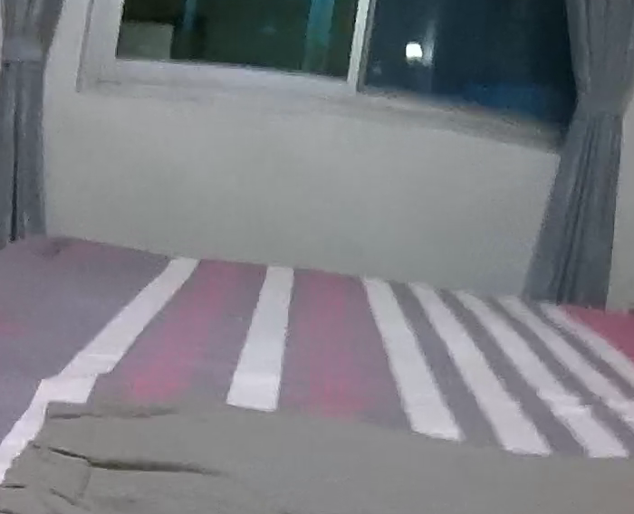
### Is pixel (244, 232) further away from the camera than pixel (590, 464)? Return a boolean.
true

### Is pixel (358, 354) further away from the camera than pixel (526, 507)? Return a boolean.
true

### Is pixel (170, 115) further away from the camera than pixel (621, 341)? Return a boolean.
true

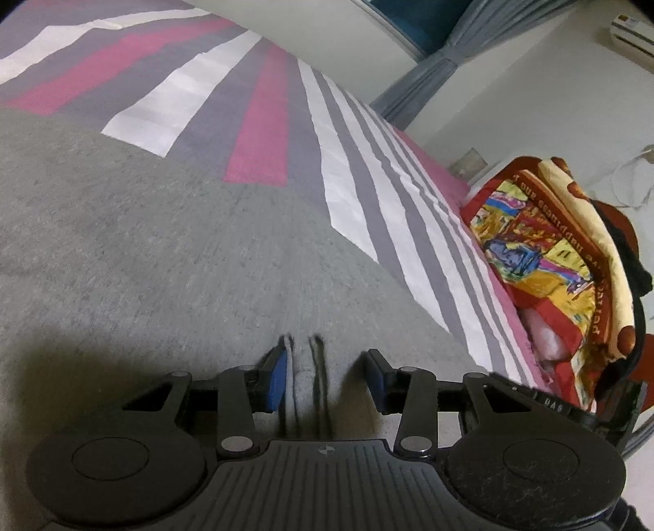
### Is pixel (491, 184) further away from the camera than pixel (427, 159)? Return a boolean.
false

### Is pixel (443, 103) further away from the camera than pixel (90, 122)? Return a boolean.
true

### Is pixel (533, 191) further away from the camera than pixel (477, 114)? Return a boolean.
false

